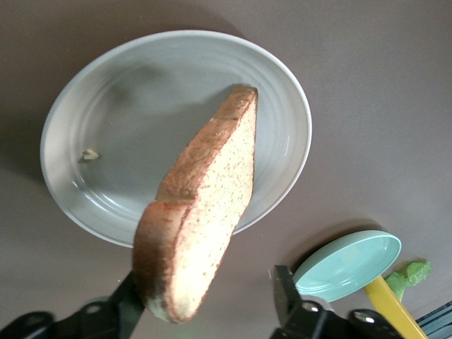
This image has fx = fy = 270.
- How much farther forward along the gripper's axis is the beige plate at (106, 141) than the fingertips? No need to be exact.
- 4 cm
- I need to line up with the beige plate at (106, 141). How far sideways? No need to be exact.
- 8 cm to the left
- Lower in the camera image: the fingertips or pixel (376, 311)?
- pixel (376, 311)
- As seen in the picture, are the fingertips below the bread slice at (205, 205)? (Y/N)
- Y
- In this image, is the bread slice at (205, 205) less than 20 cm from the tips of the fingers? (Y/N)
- Y
